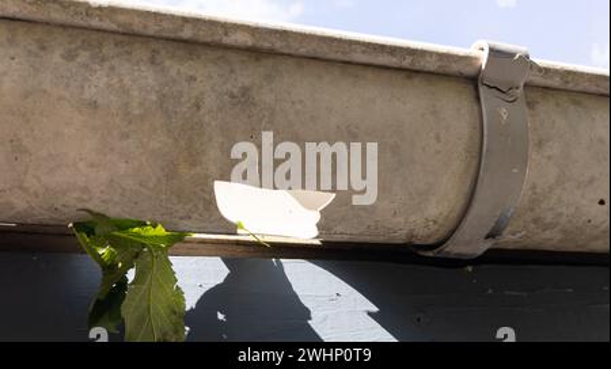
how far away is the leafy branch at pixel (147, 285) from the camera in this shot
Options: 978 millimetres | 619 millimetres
619 millimetres
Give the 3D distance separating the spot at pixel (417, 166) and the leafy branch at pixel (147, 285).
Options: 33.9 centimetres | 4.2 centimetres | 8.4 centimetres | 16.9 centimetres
16.9 centimetres
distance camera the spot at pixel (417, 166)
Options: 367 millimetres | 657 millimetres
657 millimetres
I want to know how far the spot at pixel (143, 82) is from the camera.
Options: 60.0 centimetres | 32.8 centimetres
60.0 centimetres
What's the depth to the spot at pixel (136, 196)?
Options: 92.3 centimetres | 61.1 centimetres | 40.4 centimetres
61.1 centimetres
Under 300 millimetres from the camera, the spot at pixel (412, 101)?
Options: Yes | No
No
